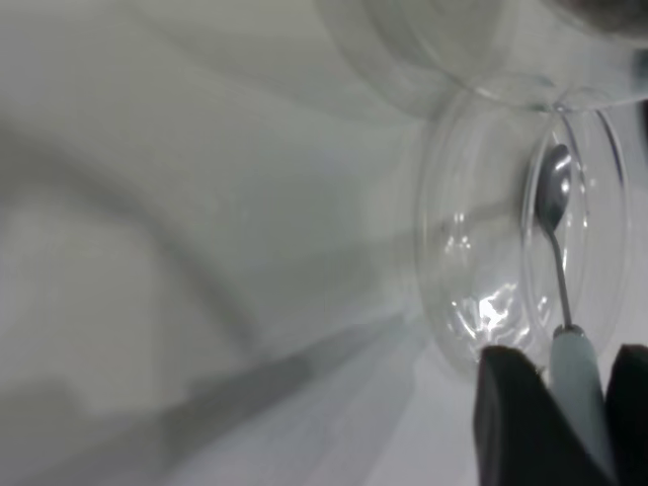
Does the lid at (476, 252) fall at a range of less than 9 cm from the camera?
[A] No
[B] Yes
A
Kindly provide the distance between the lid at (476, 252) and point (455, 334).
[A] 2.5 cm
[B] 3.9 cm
A
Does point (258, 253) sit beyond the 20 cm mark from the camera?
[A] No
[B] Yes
A
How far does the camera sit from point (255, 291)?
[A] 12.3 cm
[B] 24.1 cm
A
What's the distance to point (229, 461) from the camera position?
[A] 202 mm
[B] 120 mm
B
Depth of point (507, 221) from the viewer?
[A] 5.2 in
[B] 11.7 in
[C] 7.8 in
C
